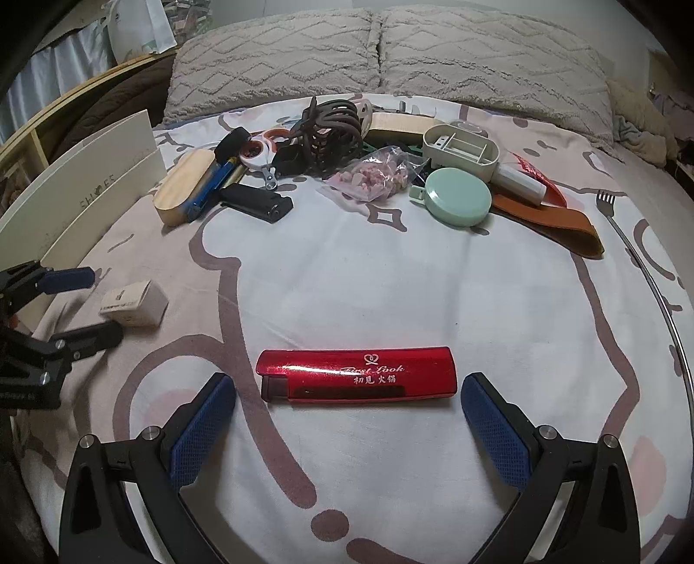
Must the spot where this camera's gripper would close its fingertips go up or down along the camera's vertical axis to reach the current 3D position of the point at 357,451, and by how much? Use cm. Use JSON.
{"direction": "down", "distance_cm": 1.8}

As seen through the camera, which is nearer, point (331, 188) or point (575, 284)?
point (575, 284)

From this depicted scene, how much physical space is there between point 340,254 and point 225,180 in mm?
154

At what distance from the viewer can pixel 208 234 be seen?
6.85 inches

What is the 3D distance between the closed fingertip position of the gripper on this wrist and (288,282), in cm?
5.6

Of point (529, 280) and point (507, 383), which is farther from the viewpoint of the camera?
point (529, 280)

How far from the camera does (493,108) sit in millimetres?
412

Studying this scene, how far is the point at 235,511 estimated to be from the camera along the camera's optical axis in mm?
69

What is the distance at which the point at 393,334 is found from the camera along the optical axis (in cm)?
11.5

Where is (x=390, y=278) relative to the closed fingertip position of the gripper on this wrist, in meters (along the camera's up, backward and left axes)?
(0.047, -0.006, -0.020)

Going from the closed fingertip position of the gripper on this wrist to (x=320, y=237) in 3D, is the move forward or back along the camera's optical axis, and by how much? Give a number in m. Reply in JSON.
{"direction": "forward", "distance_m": 0.030}

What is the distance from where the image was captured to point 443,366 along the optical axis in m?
0.10

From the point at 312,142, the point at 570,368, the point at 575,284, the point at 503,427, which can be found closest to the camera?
the point at 503,427

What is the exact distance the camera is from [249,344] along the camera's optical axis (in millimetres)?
116

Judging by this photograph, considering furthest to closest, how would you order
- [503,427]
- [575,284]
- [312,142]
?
[312,142] > [575,284] > [503,427]

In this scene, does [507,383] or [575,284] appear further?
[575,284]

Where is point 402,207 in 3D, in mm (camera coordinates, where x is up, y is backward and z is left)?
(63, -175, -37)

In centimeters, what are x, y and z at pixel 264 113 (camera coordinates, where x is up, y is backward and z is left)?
(31.5, -35.9, 14.4)

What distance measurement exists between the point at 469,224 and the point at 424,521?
16.5cm

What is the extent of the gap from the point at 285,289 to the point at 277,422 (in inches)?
2.64

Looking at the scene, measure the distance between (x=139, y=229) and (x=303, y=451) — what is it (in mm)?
266

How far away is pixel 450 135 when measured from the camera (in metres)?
0.19

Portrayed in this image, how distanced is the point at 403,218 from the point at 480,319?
0.09 meters

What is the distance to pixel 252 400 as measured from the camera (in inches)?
3.89

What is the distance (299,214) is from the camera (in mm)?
177

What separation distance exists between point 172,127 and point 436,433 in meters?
0.73

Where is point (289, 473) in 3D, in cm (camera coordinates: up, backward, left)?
(-6.3, -8.0, 2.2)
